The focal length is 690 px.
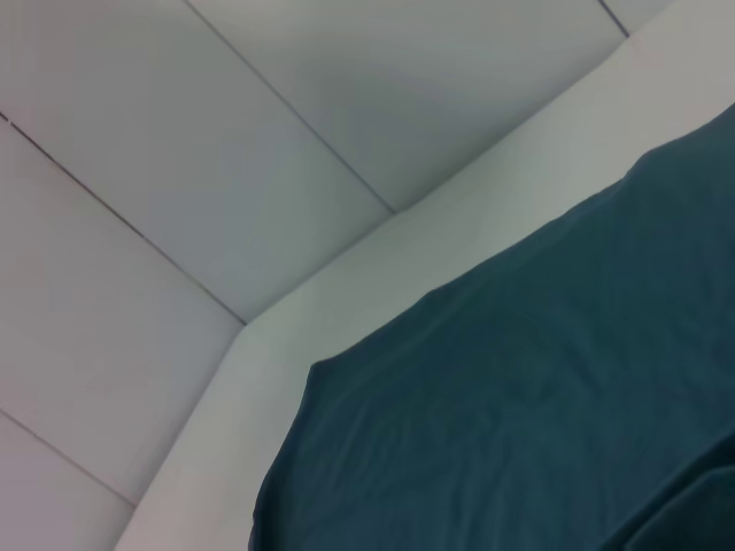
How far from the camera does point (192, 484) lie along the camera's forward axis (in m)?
0.852

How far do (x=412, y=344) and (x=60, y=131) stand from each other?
70.0 centimetres

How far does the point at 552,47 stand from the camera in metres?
0.840

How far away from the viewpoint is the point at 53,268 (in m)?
1.026

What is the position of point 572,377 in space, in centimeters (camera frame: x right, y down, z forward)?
(12.6, 6.3, 44.4)

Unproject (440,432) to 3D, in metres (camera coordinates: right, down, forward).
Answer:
(0.049, 0.113, 0.513)

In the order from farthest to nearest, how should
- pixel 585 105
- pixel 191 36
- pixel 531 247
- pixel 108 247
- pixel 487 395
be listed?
1. pixel 108 247
2. pixel 191 36
3. pixel 585 105
4. pixel 531 247
5. pixel 487 395

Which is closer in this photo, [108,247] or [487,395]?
[487,395]

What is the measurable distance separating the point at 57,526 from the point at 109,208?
0.485 metres

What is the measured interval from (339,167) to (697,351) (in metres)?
0.689

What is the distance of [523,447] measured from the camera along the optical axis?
0.431 m

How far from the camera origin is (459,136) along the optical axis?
0.933m

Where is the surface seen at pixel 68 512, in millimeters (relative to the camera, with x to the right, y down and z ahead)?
(-393, 301, 904)

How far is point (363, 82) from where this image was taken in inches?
35.83

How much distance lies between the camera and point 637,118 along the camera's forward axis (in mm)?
650

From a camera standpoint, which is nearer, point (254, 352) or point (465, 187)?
point (465, 187)

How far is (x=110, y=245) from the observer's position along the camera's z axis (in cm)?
111.1

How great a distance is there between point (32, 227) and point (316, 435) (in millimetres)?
611

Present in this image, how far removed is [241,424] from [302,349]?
120 mm

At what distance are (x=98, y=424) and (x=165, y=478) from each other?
12.7 cm

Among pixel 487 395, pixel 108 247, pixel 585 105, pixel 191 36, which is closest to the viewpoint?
pixel 487 395

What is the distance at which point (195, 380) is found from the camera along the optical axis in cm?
113.4

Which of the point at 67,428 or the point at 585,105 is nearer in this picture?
the point at 585,105
